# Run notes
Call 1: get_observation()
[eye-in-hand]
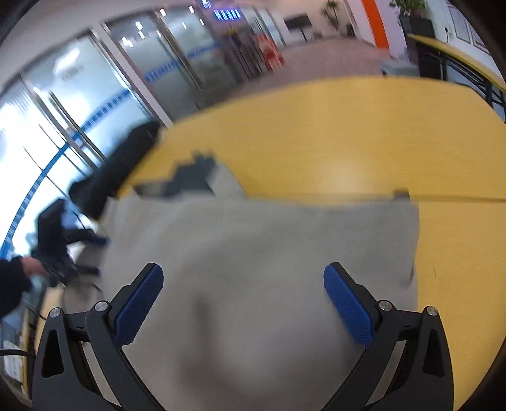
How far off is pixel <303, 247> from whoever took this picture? Around 15.5 centimetres.
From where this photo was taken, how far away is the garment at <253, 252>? Around 16.6 centimetres.
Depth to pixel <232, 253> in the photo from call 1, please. Around 17.0 centimetres.
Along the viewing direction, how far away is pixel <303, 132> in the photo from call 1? Around 28.0 centimetres.
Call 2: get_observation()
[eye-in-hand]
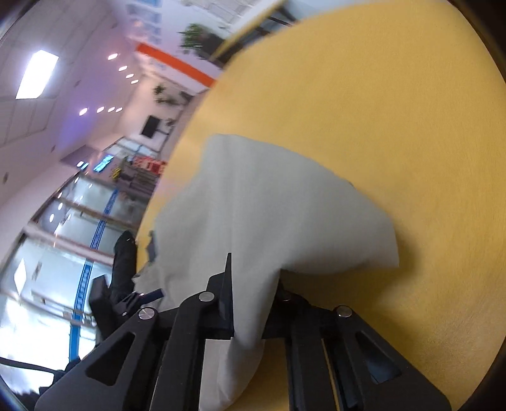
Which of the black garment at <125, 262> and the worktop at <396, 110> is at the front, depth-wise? The worktop.
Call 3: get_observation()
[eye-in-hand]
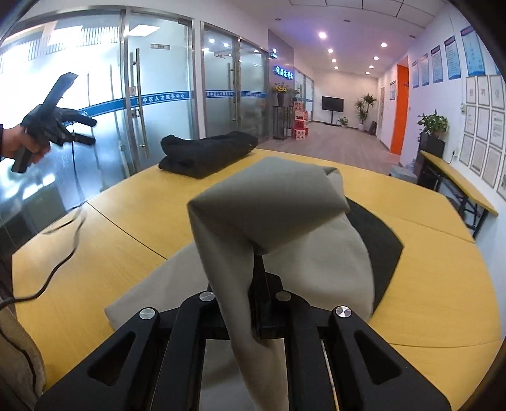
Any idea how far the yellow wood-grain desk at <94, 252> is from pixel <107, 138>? Around 171.1 centimetres.
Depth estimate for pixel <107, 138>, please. Around 145.8 centimetres.
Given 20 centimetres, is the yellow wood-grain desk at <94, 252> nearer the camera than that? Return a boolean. False
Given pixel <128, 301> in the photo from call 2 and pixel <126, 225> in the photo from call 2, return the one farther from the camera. Pixel <126, 225> in the photo from call 2.
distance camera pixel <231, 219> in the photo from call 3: Around 7.1 centimetres.
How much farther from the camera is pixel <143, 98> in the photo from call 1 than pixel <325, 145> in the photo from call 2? 162.5 centimetres.
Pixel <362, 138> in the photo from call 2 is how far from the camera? Around 15.4 centimetres.
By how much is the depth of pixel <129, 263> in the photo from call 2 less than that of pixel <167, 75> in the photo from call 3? 98.2 centimetres.
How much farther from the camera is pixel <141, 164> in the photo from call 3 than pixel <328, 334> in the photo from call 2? 182.7 centimetres.
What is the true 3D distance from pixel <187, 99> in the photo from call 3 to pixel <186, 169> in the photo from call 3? Around 200.6 centimetres.
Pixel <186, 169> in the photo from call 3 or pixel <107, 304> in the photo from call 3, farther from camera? Pixel <186, 169> in the photo from call 3.
